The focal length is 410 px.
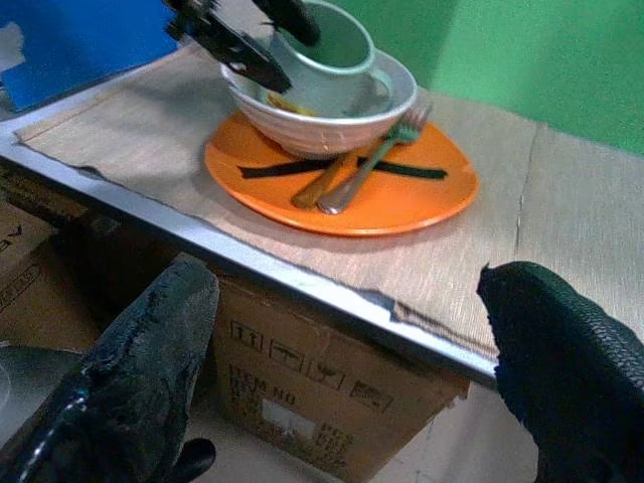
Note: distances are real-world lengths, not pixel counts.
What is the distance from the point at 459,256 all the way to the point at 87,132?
34.4 cm

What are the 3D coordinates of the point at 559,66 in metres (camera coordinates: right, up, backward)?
(0.262, 0.186, -0.446)

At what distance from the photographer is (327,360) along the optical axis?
52.4 cm

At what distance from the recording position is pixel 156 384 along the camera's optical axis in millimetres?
68

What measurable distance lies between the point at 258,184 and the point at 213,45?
4.43 inches

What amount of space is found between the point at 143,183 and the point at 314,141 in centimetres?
14.3

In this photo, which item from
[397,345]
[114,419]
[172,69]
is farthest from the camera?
[172,69]

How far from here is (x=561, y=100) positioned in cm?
46.5

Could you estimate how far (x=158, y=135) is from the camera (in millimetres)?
381

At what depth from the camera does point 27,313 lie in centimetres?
55.2

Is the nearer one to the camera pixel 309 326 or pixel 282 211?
pixel 282 211

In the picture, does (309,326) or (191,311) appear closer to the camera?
(191,311)

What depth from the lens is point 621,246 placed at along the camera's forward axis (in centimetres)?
36.1

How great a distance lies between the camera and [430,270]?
30.5 centimetres

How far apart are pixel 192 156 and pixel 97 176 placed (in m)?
0.08

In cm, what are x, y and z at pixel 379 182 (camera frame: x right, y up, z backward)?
(5.2, 4.8, -35.9)

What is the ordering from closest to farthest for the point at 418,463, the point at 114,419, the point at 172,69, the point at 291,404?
the point at 114,419, the point at 172,69, the point at 291,404, the point at 418,463

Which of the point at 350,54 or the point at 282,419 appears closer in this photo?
the point at 350,54

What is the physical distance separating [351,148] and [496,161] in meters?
0.18

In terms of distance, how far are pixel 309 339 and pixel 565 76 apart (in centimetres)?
41.8

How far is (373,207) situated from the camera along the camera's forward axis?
0.33 meters

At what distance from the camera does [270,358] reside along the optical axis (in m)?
0.59

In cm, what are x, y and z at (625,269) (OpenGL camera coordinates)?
(25.5, -2.6, -34.2)
